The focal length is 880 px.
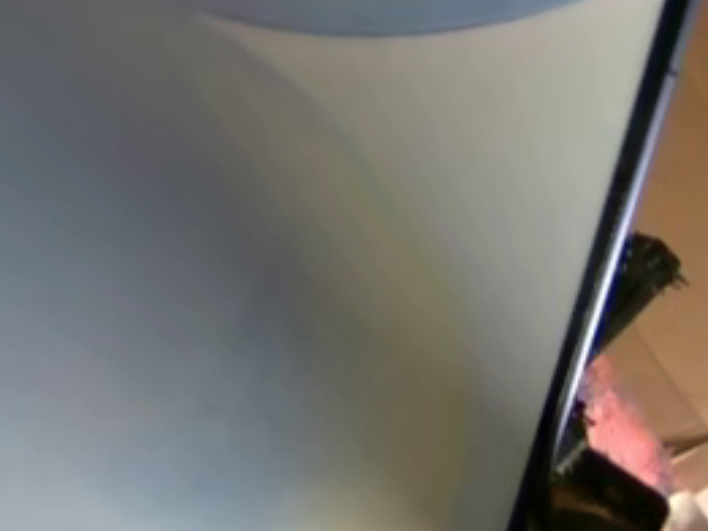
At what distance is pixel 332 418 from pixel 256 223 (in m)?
0.02

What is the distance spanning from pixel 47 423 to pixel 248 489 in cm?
2.0

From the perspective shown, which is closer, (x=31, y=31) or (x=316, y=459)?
(x=31, y=31)

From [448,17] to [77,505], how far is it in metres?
0.06

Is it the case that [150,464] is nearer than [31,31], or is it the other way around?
[31,31]

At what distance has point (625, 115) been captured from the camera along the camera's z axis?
69 mm

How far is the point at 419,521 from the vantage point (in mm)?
90

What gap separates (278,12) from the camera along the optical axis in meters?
0.06

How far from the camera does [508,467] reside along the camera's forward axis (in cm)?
8.8

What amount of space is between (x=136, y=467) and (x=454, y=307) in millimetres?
32

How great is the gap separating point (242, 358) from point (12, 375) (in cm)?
2.0

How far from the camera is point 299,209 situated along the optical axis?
69 mm

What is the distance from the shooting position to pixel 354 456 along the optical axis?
3.32 inches

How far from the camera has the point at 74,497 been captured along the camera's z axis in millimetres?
83

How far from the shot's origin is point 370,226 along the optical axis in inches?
2.79

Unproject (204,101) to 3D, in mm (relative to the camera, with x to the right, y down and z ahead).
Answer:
(-11, -12, 63)

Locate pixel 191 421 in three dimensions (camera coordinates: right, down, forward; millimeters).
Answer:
(-15, 14, 79)

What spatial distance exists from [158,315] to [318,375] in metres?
0.01

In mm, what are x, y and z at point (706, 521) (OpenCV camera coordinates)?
(343, 254, 1000)

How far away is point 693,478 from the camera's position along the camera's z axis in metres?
0.99
